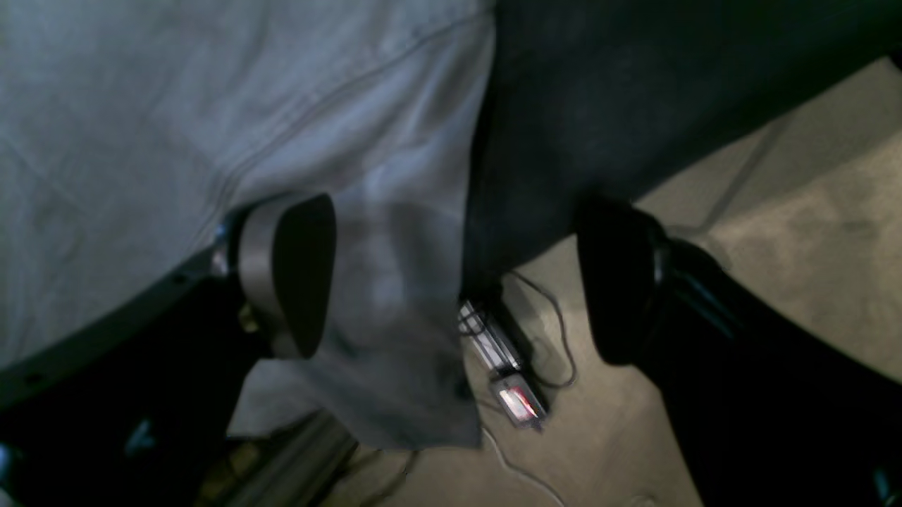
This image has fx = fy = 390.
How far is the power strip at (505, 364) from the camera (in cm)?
92.8
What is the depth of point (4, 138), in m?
0.231
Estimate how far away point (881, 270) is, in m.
0.667
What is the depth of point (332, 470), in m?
0.457
